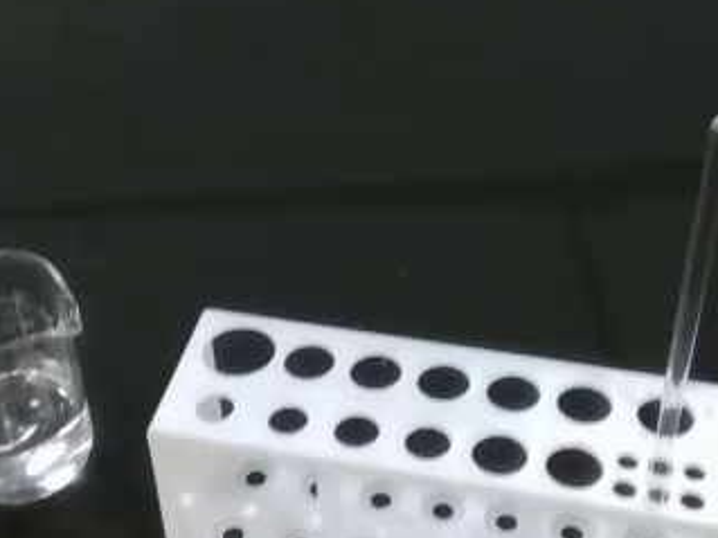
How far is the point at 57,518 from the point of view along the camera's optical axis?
0.631m

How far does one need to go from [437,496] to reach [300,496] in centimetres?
5.6

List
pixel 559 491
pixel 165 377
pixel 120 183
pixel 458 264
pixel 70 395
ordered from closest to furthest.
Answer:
pixel 559 491, pixel 70 395, pixel 165 377, pixel 458 264, pixel 120 183

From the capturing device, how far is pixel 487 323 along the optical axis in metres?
0.713

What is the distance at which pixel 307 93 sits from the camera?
2.863ft

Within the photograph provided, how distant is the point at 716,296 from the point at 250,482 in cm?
28.9

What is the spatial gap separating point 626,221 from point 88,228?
0.996 ft

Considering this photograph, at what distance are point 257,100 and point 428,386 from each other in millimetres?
346

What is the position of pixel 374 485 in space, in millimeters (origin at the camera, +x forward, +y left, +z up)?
(537, -6, -83)

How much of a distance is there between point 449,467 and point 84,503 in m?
0.195

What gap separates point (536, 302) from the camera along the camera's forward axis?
0.723m

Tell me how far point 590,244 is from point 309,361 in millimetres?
234

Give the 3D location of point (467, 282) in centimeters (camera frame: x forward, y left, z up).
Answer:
(73.7, -5.8, -0.7)

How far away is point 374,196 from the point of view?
792 mm

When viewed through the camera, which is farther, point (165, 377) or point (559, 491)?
point (165, 377)

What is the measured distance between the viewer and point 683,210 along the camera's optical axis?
0.773m

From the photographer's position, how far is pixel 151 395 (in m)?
0.685

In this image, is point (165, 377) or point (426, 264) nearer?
point (165, 377)

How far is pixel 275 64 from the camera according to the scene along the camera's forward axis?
2.946ft

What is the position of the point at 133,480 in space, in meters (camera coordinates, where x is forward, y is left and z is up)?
(0.646, 0.105, -0.098)

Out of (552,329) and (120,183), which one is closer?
(552,329)

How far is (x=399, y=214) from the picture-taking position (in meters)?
0.780

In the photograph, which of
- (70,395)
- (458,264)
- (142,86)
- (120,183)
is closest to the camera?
(70,395)
